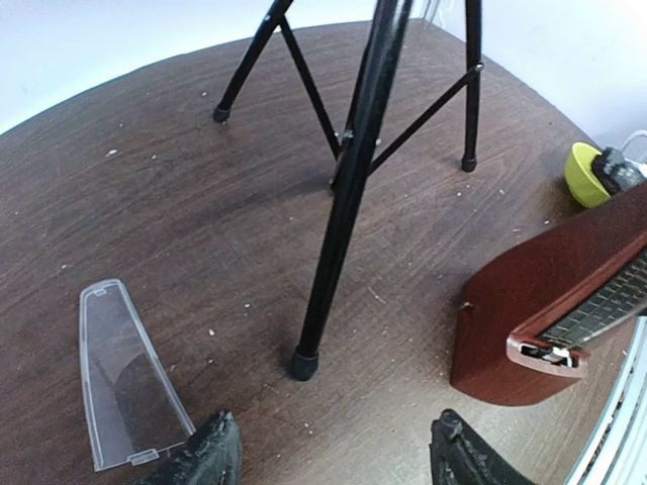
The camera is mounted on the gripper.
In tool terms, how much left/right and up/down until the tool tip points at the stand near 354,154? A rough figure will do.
Right by 1cm; up by 7cm
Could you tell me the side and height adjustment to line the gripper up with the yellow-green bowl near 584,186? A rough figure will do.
Right by 33cm; up by 2cm
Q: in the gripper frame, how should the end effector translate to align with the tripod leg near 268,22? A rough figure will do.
Left by 5cm; up by 16cm
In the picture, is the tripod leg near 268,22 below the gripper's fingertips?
No
